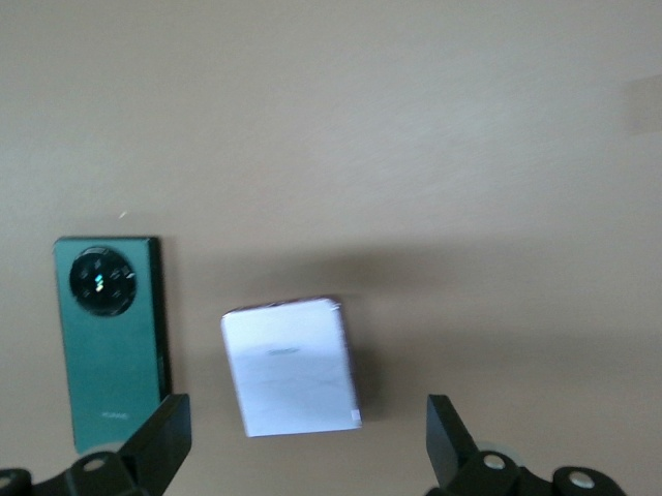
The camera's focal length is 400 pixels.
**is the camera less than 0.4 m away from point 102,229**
Yep.

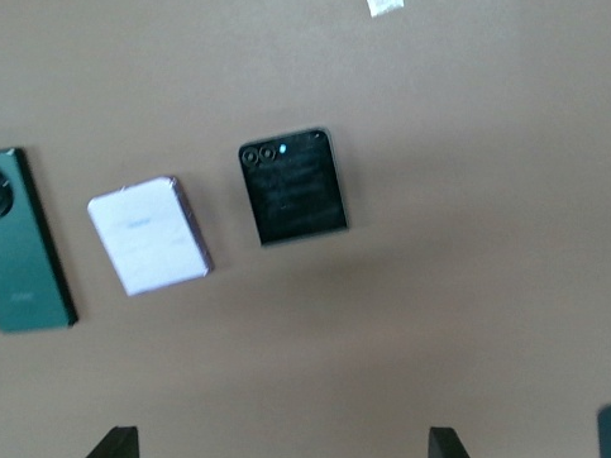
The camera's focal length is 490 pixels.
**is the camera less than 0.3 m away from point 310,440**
Nope.

